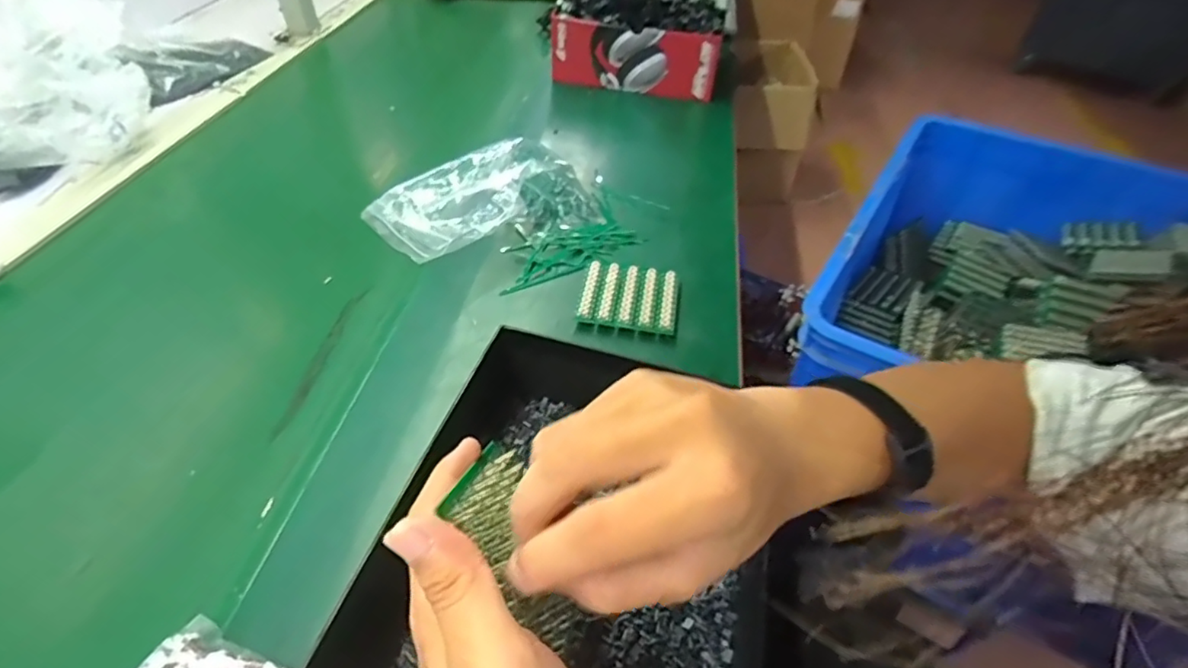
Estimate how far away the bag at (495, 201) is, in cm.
60.7
